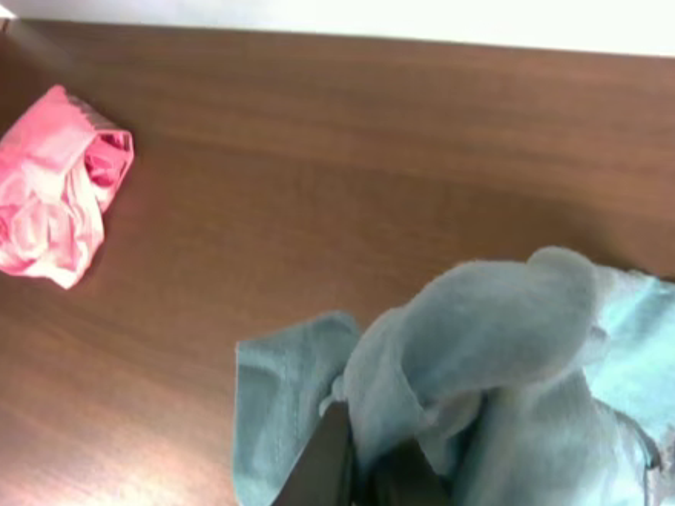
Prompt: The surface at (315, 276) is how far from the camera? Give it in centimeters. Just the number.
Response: 50.2

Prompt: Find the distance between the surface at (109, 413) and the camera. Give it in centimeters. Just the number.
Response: 55.6

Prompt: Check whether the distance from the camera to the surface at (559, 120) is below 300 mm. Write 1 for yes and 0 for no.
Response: 0

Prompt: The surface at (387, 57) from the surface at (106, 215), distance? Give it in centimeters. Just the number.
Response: 39.0

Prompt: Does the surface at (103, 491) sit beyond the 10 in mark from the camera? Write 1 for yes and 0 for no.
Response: 1

